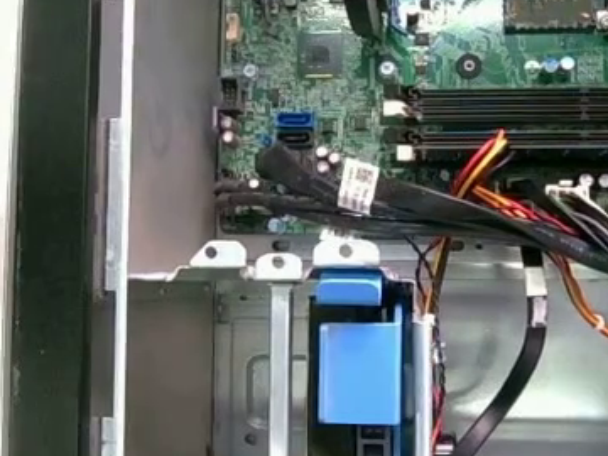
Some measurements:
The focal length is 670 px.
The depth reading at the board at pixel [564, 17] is 30.7 cm.
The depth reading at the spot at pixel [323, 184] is 25.5 cm.
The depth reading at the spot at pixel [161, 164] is 26.5 cm.
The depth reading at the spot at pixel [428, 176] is 31.2 cm.
